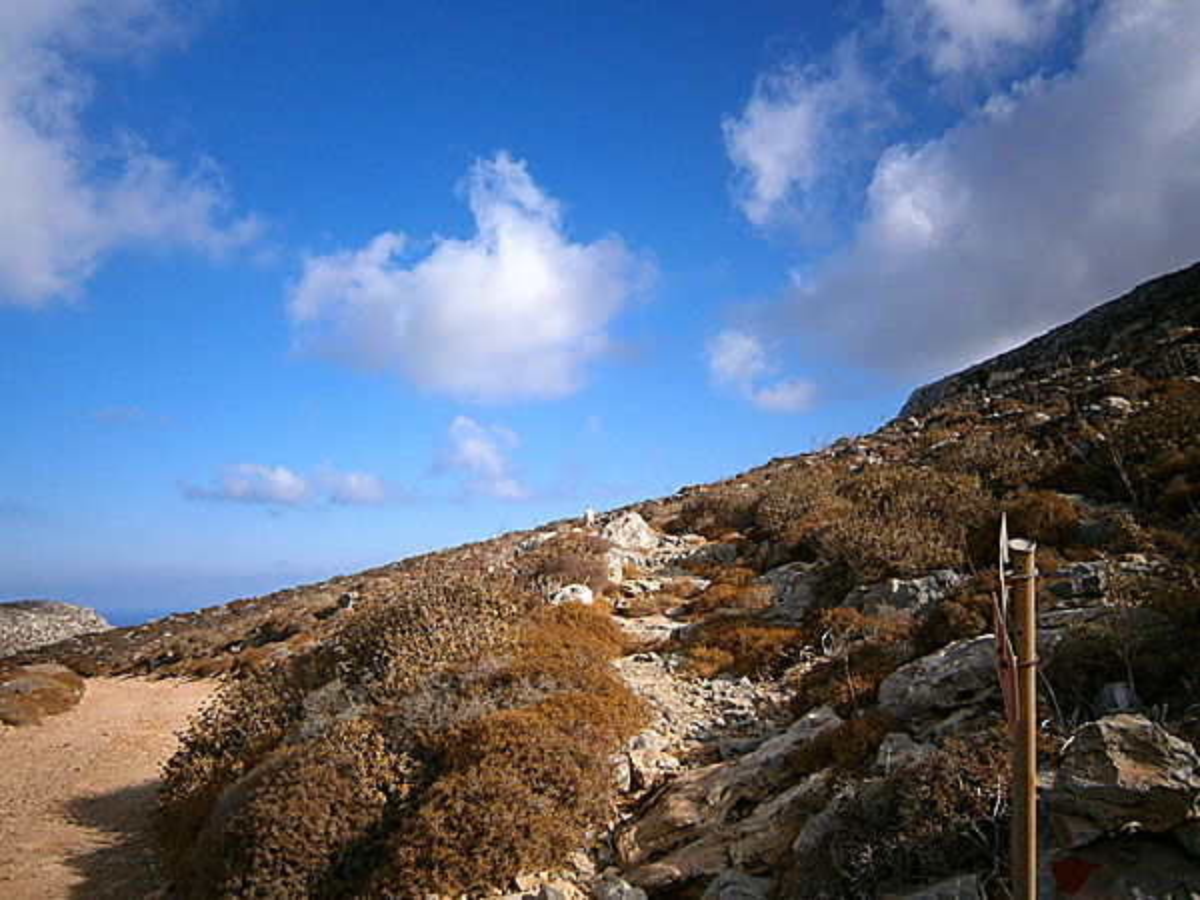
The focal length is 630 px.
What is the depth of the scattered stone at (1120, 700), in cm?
482.8
